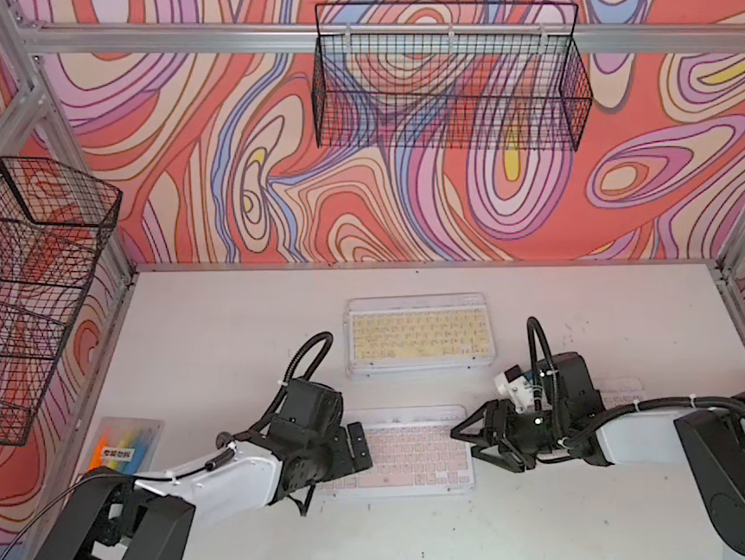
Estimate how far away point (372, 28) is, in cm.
90.5
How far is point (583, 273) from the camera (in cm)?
124.4
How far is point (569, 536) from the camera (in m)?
0.894
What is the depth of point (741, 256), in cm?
122.1
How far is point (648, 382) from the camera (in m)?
1.056
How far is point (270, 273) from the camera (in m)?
1.245
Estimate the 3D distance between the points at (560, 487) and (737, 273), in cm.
63.7
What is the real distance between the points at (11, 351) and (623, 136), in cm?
95.3
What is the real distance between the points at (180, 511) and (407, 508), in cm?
50.0
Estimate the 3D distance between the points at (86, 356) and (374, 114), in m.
0.665
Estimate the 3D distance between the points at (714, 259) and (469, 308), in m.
0.525
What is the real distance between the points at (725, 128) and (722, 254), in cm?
29.0
